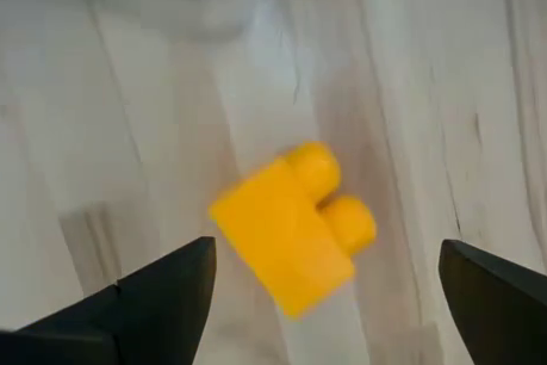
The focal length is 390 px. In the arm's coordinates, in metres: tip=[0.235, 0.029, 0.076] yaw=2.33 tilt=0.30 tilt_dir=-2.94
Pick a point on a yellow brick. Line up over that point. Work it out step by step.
Yellow brick: at (291, 236)
Where the gripper would land: (296, 218)
Error right in the picture ≈ -0.002 m
Error up in the picture ≈ -0.008 m
Picture right, in the arm's axes = (cos(yaw), sin(yaw)) = (cos(2.33), sin(2.33)) = (-0.688, 0.725)
Picture up, in the arm's axes = (-sin(yaw), cos(yaw)) = (-0.725, -0.688)
Move = error right * picture right + error up * picture up = -0.002 * (-0.688, 0.725) + (-0.008) * (-0.725, -0.688) = (0.007, 0.004) m
New position = tip + move = (0.235, 0.029) + (0.007, 0.004) = (0.242, 0.033) m
Length of the move = sqrt(0.007^2 + 0.004^2) = 0.008 m
Lined up to begin with (within 0.02 m)? 0.008 < 0.02, so yes
